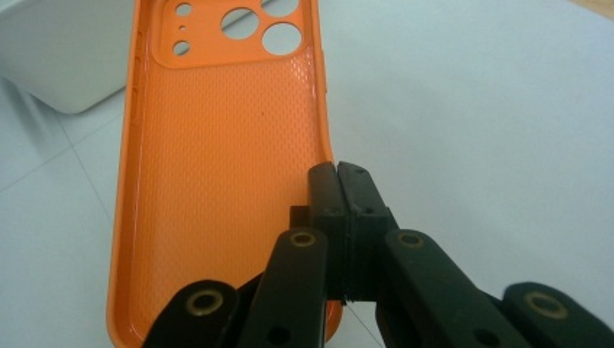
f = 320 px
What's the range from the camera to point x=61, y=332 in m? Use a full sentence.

In this image, the depth of point x=61, y=332 is roughly 0.194 m.

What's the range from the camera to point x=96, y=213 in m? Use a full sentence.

In this image, the depth of point x=96, y=213 is roughly 0.227 m.

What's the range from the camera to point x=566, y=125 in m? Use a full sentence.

In this image, the depth of point x=566, y=125 is roughly 0.215 m.

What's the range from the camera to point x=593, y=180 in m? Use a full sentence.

In this image, the depth of point x=593, y=180 is roughly 0.197 m.

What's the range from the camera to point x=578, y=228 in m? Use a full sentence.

In this image, the depth of point x=578, y=228 is roughly 0.185 m.

